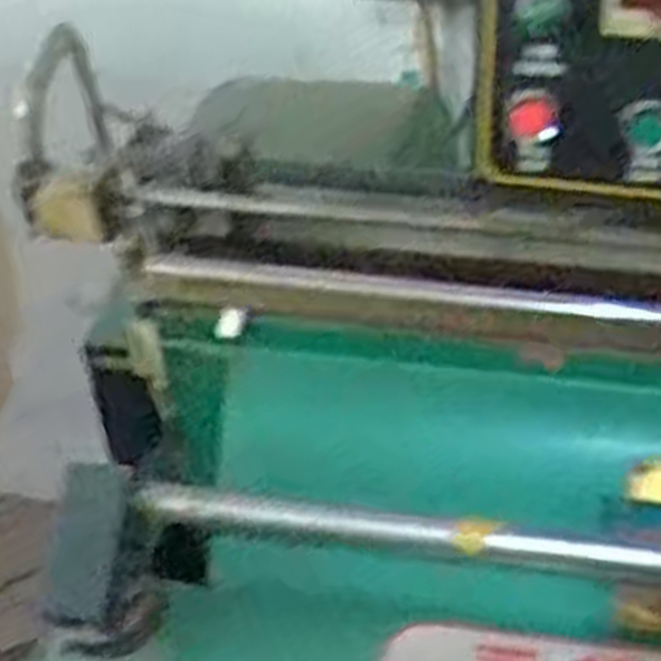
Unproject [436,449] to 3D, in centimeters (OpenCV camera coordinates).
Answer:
(8.2, 9.1, 95.3)

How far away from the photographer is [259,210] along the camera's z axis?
941mm

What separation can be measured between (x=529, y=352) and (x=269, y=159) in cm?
24.4

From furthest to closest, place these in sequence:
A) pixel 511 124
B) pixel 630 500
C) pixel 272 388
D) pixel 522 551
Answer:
pixel 272 388
pixel 630 500
pixel 522 551
pixel 511 124

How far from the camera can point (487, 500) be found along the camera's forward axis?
0.946m

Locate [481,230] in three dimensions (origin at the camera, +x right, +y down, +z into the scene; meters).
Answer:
(0.113, -0.075, 0.929)

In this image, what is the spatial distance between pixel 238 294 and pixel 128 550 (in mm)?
229

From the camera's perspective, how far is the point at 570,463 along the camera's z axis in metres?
0.916

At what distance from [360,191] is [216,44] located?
1.495 metres

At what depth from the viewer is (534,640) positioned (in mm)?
853

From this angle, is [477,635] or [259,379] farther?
[259,379]

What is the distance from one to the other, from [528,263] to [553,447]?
0.456 ft

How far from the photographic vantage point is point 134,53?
241.3 centimetres

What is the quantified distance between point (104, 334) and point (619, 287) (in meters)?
0.465

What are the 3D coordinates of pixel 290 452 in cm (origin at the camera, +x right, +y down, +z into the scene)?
(-3.0, 9.4, 97.1)

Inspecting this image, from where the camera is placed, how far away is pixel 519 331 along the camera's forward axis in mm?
901

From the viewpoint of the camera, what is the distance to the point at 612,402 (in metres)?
0.896

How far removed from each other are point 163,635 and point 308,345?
0.782ft

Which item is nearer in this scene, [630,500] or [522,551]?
[522,551]

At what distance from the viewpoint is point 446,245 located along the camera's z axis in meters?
0.942

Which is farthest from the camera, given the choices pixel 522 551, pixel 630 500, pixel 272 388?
pixel 272 388

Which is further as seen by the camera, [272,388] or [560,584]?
[272,388]

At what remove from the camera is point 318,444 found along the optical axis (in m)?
0.971
